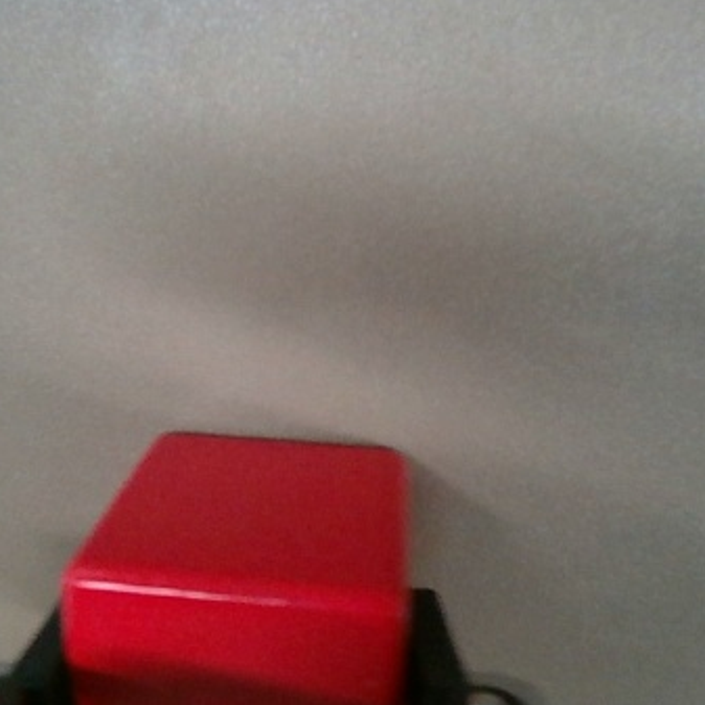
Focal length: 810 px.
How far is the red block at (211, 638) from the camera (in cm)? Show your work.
Real span ≈ 4.9 cm
Edges: (66, 628), (402, 652)
Apparent span = √((402 - 66)² + (652 - 628)²) = 337 px
Distance from the camera = focal length · real span / apparent span = 810 · 4.9 / 337 = 11.8 cm
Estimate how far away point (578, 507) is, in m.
0.156
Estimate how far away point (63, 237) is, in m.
0.152
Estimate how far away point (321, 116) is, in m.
0.139
